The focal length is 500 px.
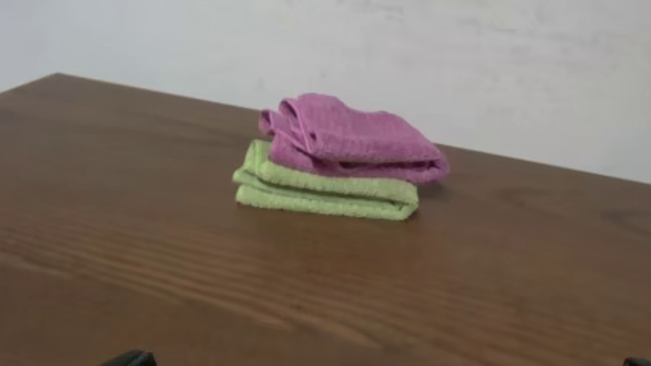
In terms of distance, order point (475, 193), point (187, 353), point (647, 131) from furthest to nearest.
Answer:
point (647, 131) > point (475, 193) > point (187, 353)

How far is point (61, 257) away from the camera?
0.380m

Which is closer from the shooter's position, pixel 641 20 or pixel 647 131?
pixel 641 20

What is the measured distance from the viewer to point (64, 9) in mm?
724

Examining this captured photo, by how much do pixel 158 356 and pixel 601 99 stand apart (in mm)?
544

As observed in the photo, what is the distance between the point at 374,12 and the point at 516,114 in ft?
0.705

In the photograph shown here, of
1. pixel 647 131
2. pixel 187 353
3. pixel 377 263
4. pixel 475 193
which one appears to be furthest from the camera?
pixel 647 131

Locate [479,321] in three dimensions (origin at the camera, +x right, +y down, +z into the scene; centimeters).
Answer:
(11.1, 10.0, 34.2)

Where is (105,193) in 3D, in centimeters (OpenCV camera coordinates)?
(-19.3, 1.0, 46.1)

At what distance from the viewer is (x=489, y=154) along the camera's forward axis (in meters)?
0.599

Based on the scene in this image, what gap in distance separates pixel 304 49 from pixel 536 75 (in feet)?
0.952

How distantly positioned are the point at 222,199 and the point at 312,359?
0.662ft

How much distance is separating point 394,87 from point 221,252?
1.120ft

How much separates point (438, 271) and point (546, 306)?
0.287 feet

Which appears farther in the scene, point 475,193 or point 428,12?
point 428,12

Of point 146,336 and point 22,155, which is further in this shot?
point 22,155

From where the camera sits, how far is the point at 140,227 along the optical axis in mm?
420

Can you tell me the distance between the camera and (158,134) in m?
0.575

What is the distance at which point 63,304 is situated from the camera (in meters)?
0.338

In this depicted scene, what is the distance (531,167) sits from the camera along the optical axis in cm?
57.3

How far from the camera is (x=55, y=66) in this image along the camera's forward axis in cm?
76.5

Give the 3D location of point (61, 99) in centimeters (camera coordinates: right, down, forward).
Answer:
(-31.8, -10.1, 64.5)

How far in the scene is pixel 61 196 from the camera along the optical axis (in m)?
0.452
